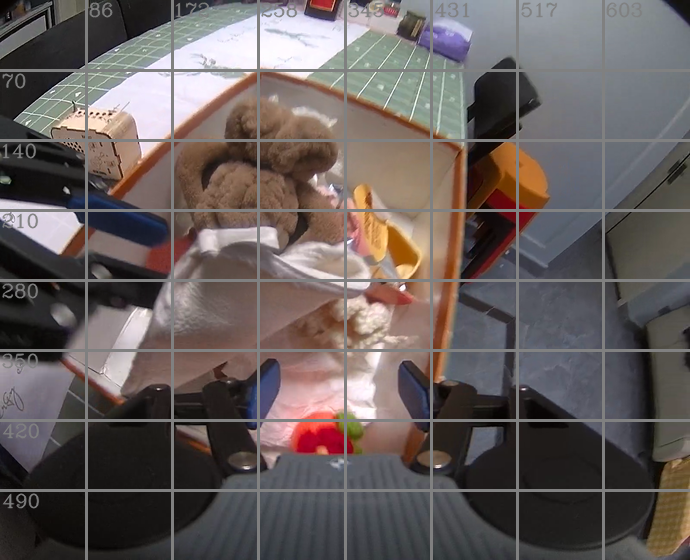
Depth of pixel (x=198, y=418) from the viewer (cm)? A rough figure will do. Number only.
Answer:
8
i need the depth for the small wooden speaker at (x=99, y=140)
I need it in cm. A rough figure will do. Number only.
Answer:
23
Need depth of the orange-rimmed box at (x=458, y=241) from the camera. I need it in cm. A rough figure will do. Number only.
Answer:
21
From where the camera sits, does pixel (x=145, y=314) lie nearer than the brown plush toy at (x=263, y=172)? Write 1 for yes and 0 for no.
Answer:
0
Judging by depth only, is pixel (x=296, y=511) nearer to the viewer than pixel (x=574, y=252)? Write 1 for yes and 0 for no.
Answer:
1
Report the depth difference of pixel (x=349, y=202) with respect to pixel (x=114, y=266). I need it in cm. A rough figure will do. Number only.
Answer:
14
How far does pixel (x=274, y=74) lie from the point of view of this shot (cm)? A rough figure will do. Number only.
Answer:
26
